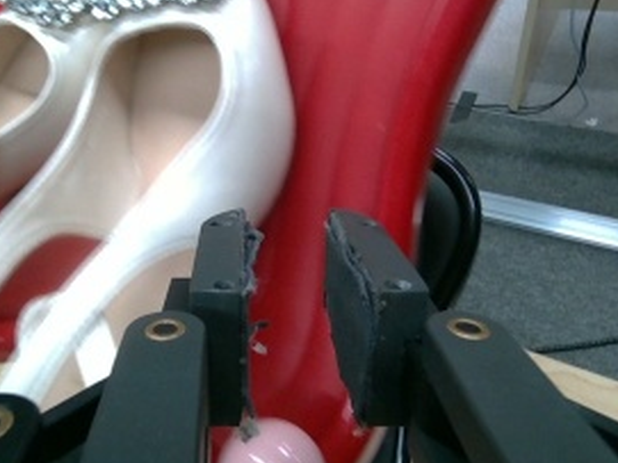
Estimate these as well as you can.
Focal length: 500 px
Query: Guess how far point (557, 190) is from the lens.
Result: 140.4 centimetres.
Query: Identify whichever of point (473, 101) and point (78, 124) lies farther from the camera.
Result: Point (473, 101) lies farther out.
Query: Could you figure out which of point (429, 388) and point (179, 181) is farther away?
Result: Point (179, 181) is farther.
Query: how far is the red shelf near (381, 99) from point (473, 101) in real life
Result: 159.8 centimetres or so.
